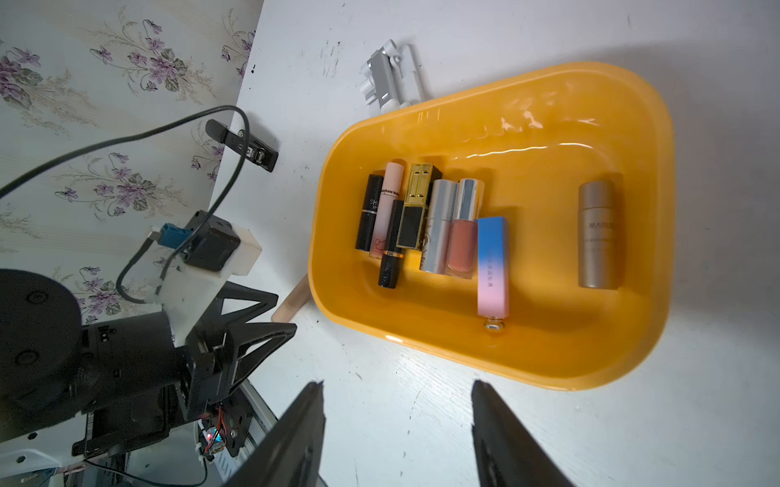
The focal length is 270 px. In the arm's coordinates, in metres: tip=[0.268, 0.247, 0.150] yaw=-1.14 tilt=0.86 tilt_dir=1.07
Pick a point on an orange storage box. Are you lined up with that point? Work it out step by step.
Orange storage box: pixel (541, 189)
Spot straight below the gripper: (476, 355)
Offset right in the picture ≈ 0.039 m
Offset up in the picture ≈ 0.108 m
Picture right, in the arm's axes = (cos(yaw), sin(yaw)) = (cos(-1.14), sin(-1.14)) = (0.418, -0.909)
Picture up, in the arm's axes = (-sin(yaw), cos(yaw)) = (0.909, 0.418)
Move = offset right × picture right + offset up × picture up = 0.039 × (0.418, -0.909) + 0.108 × (0.909, 0.418) = (0.114, 0.010) m
Target = tip + move = (0.268, 0.247) + (0.114, 0.010) = (0.382, 0.257) m
Length of the move = √(0.114² + 0.010²) = 0.114 m
Lined up (within 0.02 m)? 0.114 ≥ 0.02, so no
